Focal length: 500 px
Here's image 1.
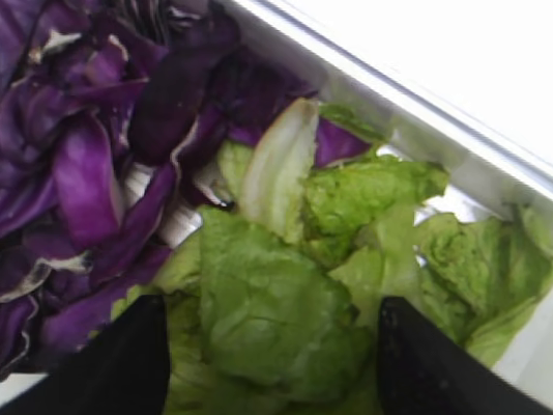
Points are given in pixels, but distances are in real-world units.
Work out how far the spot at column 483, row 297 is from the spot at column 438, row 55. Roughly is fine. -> About 70 mm.
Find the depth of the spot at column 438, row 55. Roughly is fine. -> About 149 mm.
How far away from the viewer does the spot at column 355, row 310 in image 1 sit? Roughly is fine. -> About 114 mm.
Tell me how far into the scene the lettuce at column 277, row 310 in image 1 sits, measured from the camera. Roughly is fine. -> About 122 mm.
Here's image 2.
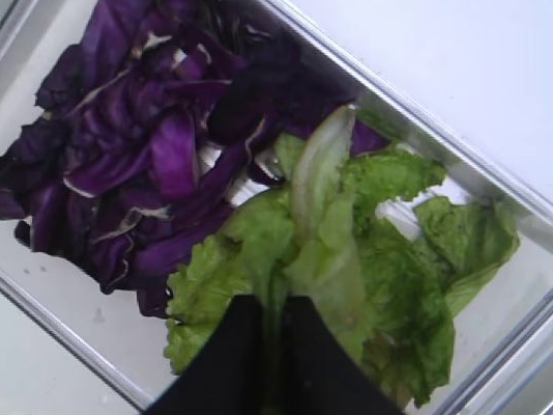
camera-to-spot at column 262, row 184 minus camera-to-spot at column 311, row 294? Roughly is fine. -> About 70 mm.
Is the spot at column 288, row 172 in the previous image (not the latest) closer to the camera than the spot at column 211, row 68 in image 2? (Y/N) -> Y.
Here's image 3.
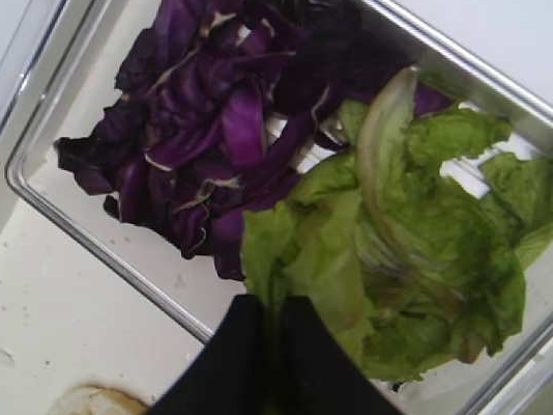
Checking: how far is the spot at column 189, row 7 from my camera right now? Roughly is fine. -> About 200 mm.
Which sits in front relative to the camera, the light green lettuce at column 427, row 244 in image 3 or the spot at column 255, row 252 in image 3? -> The spot at column 255, row 252 in image 3.
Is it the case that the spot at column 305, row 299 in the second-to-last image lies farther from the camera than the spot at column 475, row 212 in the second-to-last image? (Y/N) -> N.
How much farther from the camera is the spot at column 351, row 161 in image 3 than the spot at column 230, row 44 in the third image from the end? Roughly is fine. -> 63 mm.
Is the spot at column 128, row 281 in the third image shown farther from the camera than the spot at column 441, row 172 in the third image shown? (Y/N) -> Y.
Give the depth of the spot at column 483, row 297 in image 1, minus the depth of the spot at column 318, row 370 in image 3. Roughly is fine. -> 53 mm.
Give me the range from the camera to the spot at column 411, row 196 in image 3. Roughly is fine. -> About 196 mm.
